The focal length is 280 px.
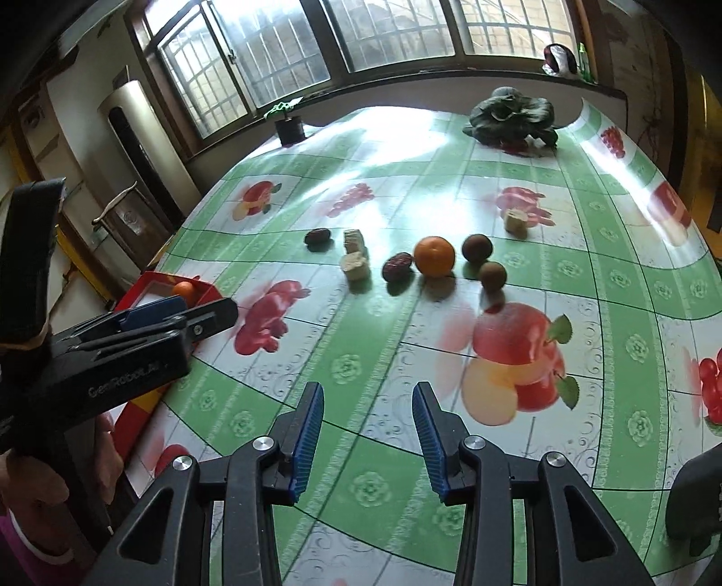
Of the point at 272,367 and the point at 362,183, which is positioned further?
the point at 362,183

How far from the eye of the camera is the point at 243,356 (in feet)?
0.728

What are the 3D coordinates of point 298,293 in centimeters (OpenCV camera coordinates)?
(-6.1, -2.5, 25.3)

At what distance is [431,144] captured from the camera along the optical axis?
413 mm

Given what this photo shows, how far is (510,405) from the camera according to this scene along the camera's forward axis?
0.139m

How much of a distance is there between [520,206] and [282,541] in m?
0.355

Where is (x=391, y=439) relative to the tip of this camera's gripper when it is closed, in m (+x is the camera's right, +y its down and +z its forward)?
(0.015, 0.032, 0.020)

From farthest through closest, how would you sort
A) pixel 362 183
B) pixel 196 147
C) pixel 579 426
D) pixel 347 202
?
pixel 196 147
pixel 362 183
pixel 347 202
pixel 579 426

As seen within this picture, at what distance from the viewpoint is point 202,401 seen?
20.4 centimetres

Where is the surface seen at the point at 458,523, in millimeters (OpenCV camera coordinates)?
(48, 103, 108)

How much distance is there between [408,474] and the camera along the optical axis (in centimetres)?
13.3

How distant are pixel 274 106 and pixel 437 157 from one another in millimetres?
1357

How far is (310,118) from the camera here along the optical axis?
1.162 meters

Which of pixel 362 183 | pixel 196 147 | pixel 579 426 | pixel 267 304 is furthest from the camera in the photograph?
pixel 196 147

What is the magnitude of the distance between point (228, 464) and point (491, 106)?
1.830ft

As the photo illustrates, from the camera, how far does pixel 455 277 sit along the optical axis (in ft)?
0.691

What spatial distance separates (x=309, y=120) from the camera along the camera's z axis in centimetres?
117.2

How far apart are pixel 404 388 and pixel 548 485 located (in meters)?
0.116

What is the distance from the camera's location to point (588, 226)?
202mm

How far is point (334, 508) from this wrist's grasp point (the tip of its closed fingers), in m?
0.071

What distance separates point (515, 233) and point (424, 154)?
0.847 feet

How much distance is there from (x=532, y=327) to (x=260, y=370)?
20.3 centimetres

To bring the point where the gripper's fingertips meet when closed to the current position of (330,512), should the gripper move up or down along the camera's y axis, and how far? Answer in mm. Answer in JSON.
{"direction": "down", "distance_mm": 72}

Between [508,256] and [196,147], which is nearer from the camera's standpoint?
[508,256]

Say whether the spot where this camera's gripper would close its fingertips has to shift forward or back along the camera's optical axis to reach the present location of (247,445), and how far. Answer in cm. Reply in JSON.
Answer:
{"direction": "back", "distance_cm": 5.5}

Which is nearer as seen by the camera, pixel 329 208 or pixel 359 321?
pixel 359 321

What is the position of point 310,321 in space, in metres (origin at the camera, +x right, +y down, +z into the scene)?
(-0.043, 0.001, 0.225)
